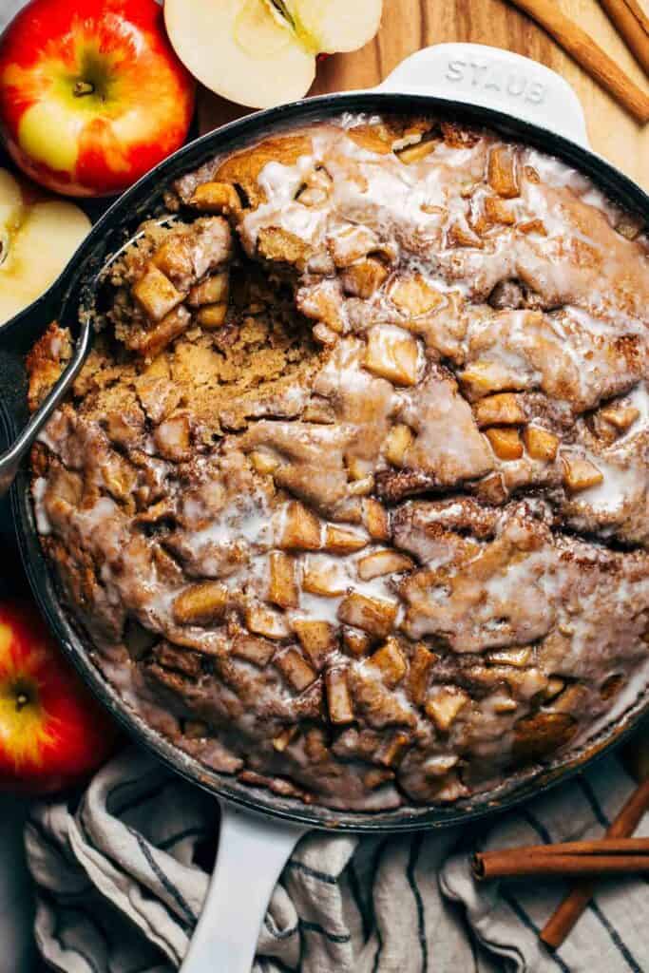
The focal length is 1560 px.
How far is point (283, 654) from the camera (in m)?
0.56
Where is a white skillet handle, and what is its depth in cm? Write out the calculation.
Position in the image: (493, 85)
Endpoints: (402, 62), (582, 112)
Apparent size = √((582 − 402)² + (112 − 62)²) = 187 px
Real size ≈ 7.2 cm
Depth = focal length × real size / apparent size = 1560 × 7.2 / 187 = 60.1 cm
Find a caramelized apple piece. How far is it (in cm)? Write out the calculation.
Position in the image: (542, 734)
Endpoints: (513, 748), (575, 720)
Apparent size = √((575 − 513)² + (748 − 720)²) = 68 px
Real size ≈ 2.6 cm
Depth = focal length × real size / apparent size = 1560 × 2.6 / 68 = 59.6 cm
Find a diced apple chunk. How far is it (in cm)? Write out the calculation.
Position in the image: (420, 674)
Endpoints: (415, 703), (424, 645)
Apparent size = √((424 − 415)² + (703 − 645)²) = 59 px
Real size ≈ 2.1 cm
Depth = focal length × real size / apparent size = 1560 × 2.1 / 59 = 55.5 cm
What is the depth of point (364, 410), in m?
0.55
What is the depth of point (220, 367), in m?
0.57
